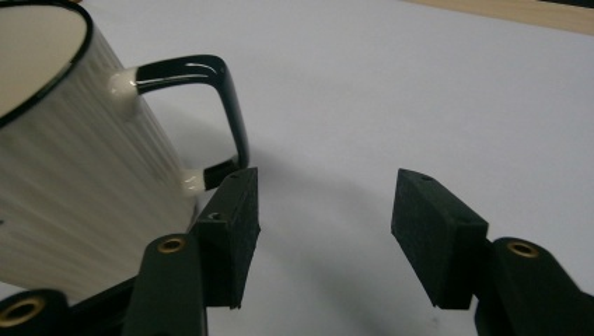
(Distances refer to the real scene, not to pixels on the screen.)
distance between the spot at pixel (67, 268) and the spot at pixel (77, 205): 32 mm
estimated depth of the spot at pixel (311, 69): 226 mm
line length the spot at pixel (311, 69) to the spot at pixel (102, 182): 167 mm
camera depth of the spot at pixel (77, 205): 95 mm
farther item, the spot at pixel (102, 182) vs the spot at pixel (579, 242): The spot at pixel (579, 242)
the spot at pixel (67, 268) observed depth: 109 mm
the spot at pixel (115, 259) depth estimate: 120 mm
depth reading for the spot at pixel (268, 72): 230 mm
